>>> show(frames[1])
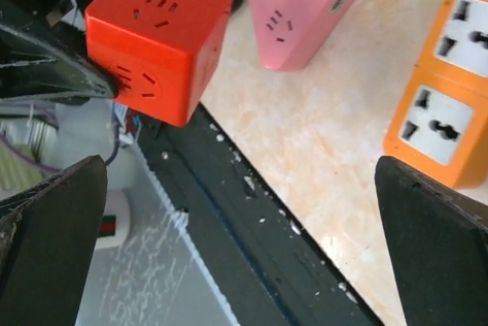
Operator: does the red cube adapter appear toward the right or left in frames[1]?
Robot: left
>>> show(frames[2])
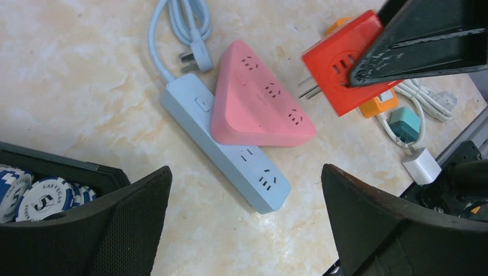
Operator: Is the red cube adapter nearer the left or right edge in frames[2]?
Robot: right
